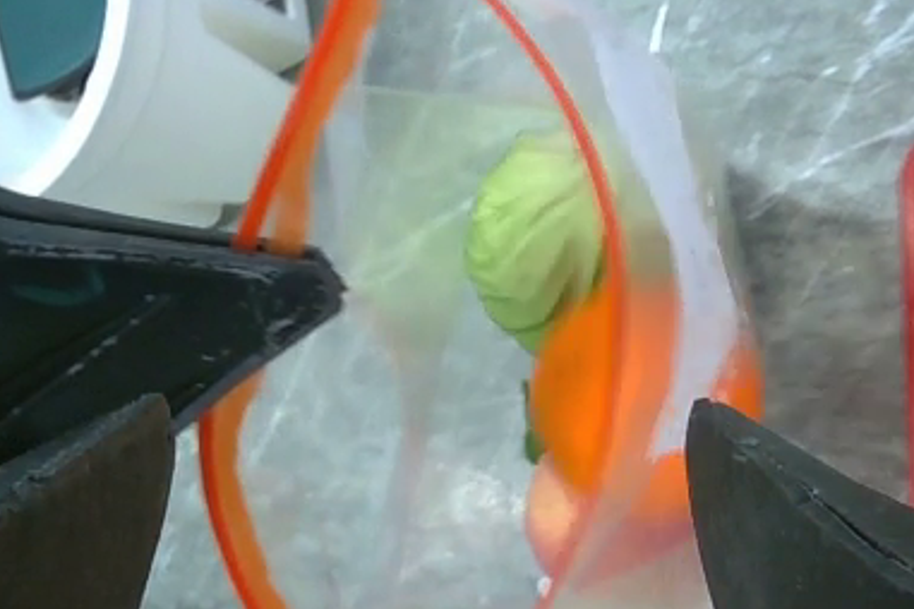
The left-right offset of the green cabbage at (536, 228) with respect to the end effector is 32 millimetres right.
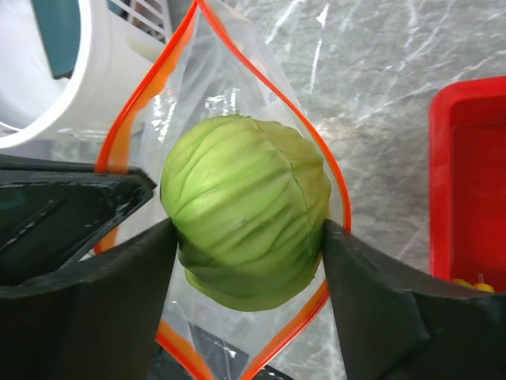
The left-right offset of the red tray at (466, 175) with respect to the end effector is 192 millimetres right.
